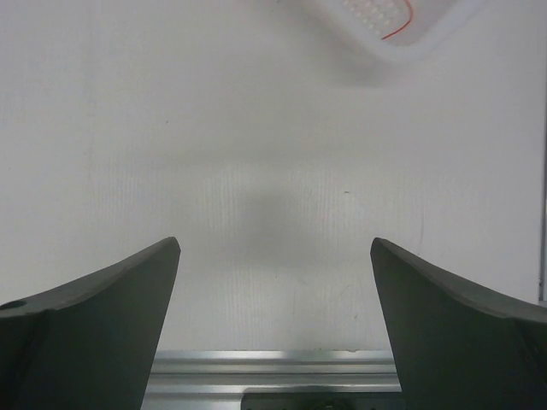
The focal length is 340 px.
[request] Check the distance from my fingertips to the bright rail at (273, 367). (in inches) No need to be exact.
[reply] roughly 12 inches
